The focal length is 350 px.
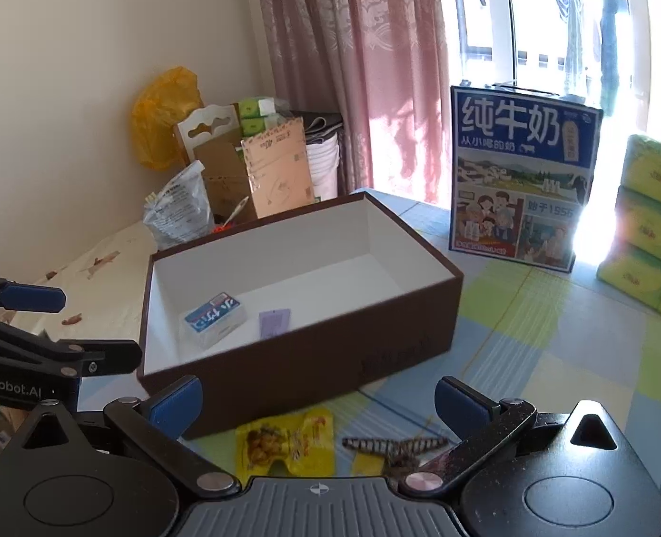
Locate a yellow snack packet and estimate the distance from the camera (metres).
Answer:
(285, 442), 0.325 metres

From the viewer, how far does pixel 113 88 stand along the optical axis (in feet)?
4.314

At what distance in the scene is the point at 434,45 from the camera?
1220 mm

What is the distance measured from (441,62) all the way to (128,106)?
144.2 cm

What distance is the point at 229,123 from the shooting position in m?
1.530

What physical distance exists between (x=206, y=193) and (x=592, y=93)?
6.275 feet

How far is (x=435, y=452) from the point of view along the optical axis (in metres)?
0.313

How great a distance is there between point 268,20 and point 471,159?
1744mm

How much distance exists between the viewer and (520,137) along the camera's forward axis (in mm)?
429

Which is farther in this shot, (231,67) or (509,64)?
(231,67)

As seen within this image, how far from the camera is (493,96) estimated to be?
0.415m

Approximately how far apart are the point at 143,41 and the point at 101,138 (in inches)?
21.21

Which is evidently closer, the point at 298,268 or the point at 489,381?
the point at 489,381

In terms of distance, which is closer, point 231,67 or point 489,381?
point 489,381

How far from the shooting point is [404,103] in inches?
58.93

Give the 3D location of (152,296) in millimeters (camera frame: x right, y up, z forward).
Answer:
(-224, -33, 409)

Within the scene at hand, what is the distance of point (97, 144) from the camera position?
1.359 metres

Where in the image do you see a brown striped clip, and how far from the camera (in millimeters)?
(391, 446), 307 millimeters

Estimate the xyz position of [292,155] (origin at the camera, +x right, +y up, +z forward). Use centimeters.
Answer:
(-15.3, 47.1, 142.6)
